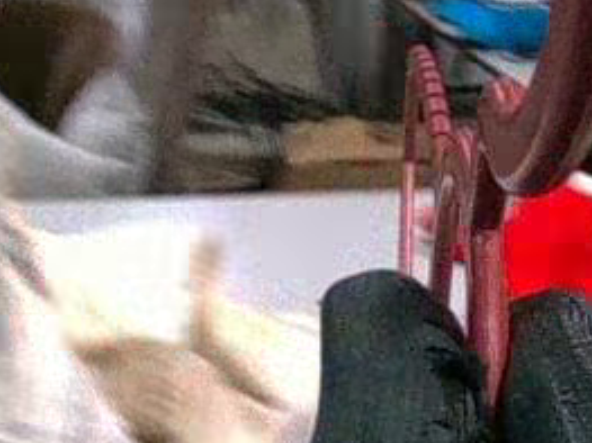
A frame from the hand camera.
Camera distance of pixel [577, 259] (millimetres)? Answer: 634
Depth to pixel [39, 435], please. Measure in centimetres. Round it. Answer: 30
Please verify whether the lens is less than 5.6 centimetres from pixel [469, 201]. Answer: no
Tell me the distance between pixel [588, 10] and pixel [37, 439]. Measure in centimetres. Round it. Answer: 27
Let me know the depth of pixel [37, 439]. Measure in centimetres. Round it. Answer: 29
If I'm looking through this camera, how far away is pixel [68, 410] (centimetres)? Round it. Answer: 31
